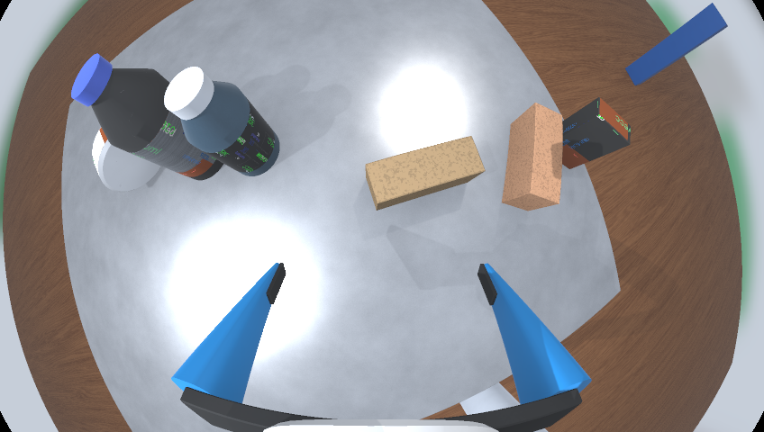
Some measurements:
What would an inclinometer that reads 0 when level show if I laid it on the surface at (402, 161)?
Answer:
About 0°.
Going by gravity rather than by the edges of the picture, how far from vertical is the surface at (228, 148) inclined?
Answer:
About 0°.
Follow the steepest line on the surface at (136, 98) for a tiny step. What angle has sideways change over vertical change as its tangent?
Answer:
About 29°.
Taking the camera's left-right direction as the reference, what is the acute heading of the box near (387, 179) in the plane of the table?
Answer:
About 18°.
